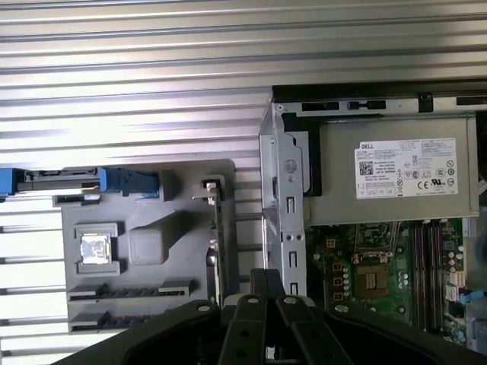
* **grip width for the processor chip at pixel (95, 247):** 3.6 cm.
